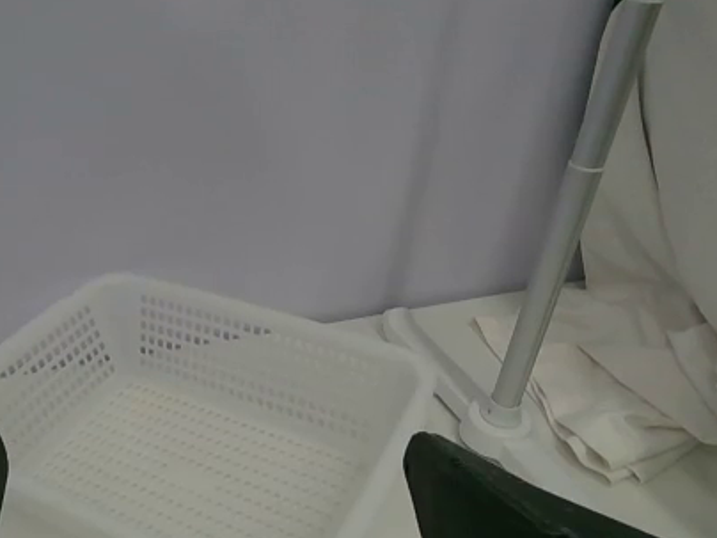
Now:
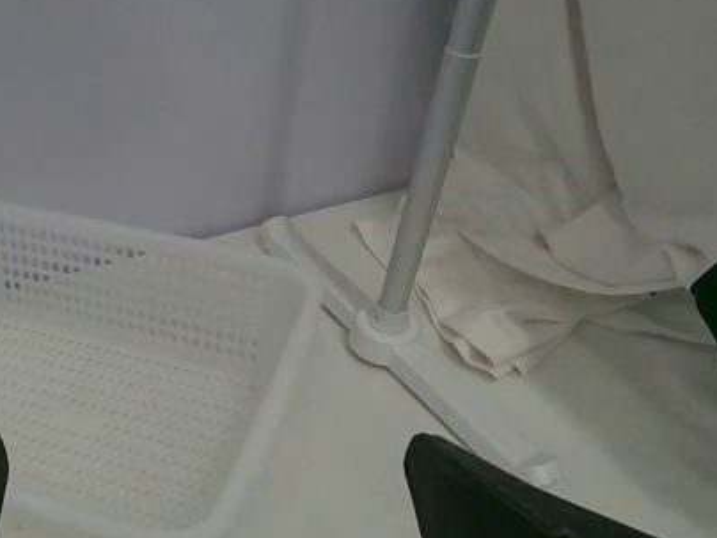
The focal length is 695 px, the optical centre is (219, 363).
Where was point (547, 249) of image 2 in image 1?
[673, 355]
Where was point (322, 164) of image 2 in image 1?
[445, 260]
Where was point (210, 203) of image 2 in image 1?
[334, 290]
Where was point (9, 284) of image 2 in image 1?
[144, 350]
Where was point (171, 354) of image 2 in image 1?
[285, 427]
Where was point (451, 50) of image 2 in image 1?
[574, 164]
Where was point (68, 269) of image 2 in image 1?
[198, 340]
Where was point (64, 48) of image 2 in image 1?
[215, 148]
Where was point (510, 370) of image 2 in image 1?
[627, 475]
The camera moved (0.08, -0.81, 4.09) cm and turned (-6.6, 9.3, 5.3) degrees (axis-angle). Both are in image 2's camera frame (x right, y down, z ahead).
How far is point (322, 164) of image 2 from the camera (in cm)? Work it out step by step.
Match in image 1: (445, 260)
Lens distortion: small
Corrected for the turn = (445, 260) rotated by (6.6, -9.3, -5.3) degrees = (316, 167)
Parallax in x = 316 - 322 = -6 px, too small to triangulate
Depth ≈ 73.8 cm
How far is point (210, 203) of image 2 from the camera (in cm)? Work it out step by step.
Match in image 1: (334, 290)
Lens distortion: small
Corrected for the turn = (334, 290) rotated by (6.6, -9.3, -5.3) degrees = (210, 204)
Parallax in y = 204 - 203 = 1 px, too small to triangulate
Depth ≈ 71.6 cm
